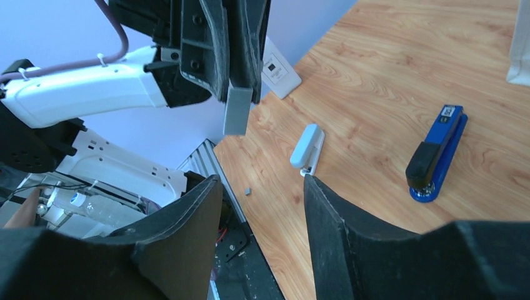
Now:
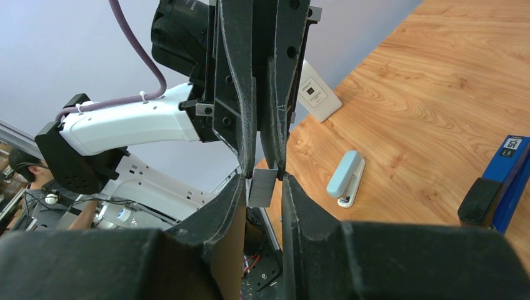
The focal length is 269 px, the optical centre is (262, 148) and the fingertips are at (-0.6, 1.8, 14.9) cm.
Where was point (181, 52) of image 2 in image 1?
[141, 8]
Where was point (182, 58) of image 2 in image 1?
[142, 16]
